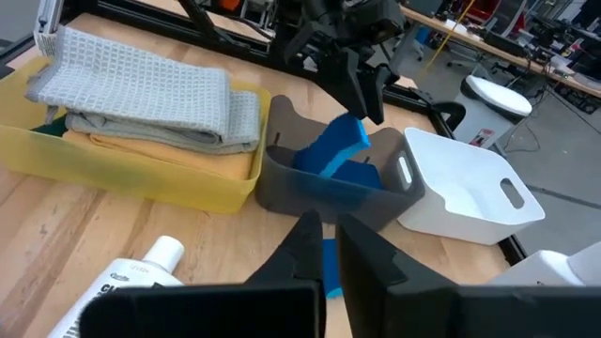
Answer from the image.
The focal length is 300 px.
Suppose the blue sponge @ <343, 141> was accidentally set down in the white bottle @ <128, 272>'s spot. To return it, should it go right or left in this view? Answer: right
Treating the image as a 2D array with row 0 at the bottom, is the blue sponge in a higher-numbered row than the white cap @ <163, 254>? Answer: yes
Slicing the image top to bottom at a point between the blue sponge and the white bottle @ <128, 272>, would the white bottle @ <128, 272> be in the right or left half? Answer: left
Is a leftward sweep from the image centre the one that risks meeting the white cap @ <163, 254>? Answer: yes
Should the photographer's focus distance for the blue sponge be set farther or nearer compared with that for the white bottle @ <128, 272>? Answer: farther
